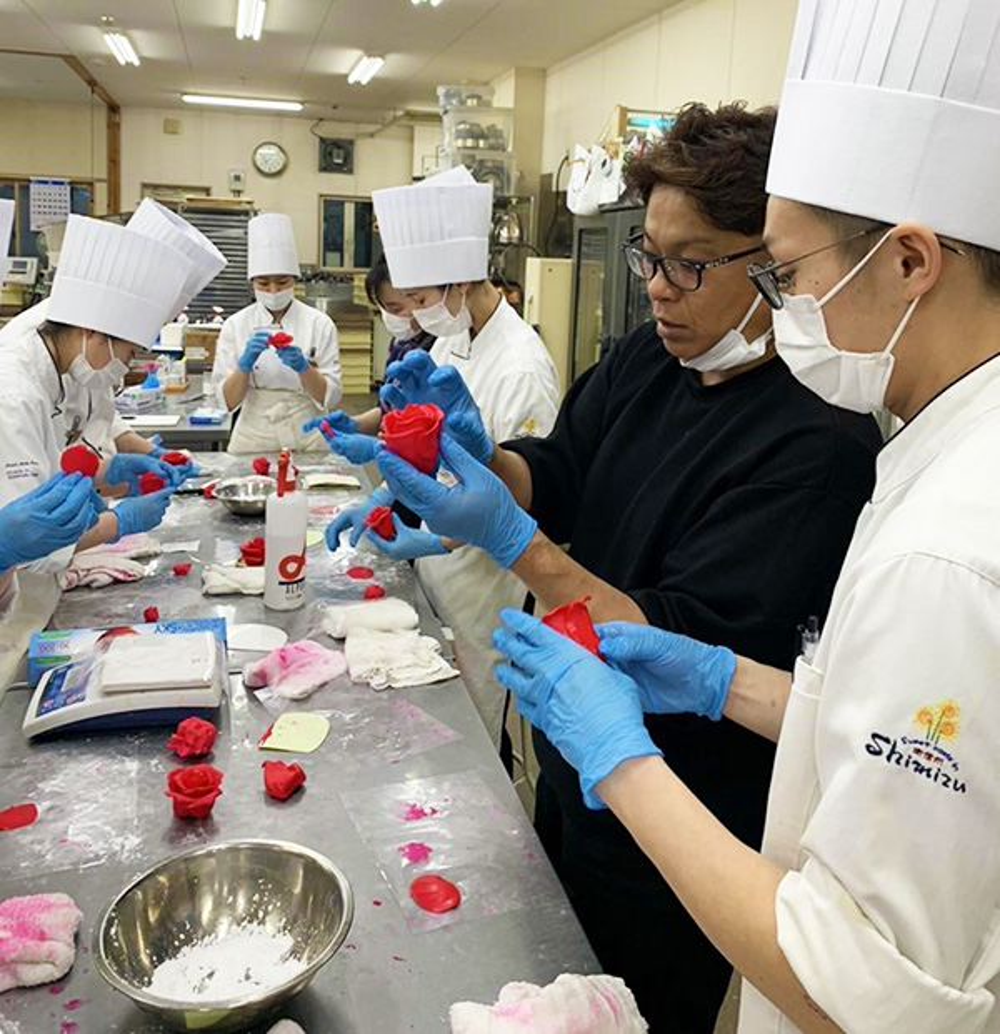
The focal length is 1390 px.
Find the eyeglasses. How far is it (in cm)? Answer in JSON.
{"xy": [782, 281], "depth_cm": 105.9}
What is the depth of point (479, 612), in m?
2.15
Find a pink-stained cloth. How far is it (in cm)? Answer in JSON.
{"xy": [554, 1009], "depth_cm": 106.3}
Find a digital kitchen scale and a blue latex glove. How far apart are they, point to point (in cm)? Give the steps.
Digital kitchen scale: pixel (132, 686), depth ≈ 147.2 cm
Blue latex glove: pixel (572, 699), depth ≈ 109.7 cm
Offset in the image plane ≈ 44.8 cm
Depth offset = 147.2 − 109.7 = 37.5 cm
Total distance = √(offset in the image plane² + depth offset²) = √(44.8² + 37.5²) = 58.4 cm
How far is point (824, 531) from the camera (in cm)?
127.7
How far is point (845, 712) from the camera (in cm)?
89.6
